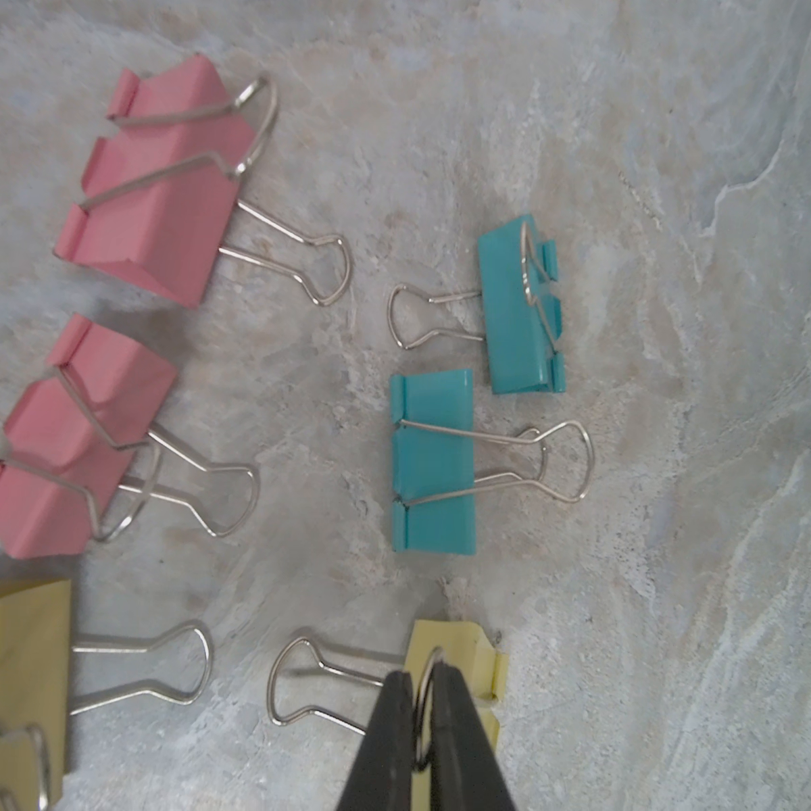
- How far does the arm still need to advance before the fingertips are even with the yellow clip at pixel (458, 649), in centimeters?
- Around 4 cm forward.
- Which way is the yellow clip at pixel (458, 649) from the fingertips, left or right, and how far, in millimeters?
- From here, 11 mm right.
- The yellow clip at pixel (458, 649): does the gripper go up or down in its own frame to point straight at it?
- Go down.
